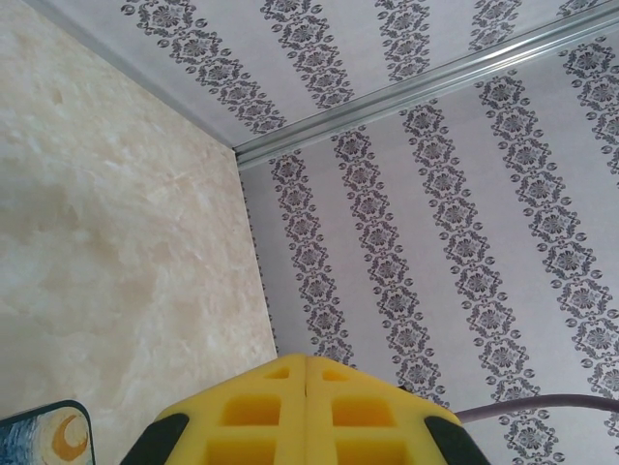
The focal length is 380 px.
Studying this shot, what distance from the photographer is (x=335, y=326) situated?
68.3cm

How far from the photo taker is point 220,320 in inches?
19.31

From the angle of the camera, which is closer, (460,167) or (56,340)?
(56,340)

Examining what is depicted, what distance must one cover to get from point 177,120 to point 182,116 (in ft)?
0.063

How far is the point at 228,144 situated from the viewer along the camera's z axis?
0.742m

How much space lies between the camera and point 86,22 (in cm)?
41.5

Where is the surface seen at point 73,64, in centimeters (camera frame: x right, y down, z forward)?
(-22.5, -16.8, 37.0)

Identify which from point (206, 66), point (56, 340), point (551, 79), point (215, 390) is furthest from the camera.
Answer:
point (551, 79)

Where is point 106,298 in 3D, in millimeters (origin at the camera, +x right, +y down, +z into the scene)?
(-169, 54, 326)

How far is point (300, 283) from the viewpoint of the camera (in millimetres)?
715

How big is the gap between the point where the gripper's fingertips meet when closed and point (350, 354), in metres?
0.605

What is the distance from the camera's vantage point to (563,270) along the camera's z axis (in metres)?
0.585

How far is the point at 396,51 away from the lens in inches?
23.55

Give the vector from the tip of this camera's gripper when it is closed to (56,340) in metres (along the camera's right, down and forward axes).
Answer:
(-0.179, 0.041, 0.178)

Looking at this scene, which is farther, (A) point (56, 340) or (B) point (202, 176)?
(B) point (202, 176)

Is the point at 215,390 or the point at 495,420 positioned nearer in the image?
the point at 215,390

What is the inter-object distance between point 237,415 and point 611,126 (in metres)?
0.749

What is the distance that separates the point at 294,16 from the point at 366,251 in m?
0.389

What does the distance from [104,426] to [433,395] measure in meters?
0.499

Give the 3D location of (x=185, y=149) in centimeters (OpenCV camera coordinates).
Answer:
(-16.5, -12.1, 53.3)

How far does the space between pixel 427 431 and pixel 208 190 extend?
1.770ft

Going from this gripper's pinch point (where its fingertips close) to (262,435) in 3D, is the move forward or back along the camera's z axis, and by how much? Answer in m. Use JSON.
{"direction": "back", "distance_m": 0.035}

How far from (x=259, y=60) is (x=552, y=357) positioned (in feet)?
2.048

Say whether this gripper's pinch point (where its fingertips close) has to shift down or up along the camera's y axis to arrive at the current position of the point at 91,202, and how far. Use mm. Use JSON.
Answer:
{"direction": "up", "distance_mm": 64}

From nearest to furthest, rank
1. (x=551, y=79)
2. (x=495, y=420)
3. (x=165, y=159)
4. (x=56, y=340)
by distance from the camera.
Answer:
(x=56, y=340) < (x=165, y=159) < (x=495, y=420) < (x=551, y=79)

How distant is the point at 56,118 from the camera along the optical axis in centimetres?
33.1

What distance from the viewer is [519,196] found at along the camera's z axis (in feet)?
2.033
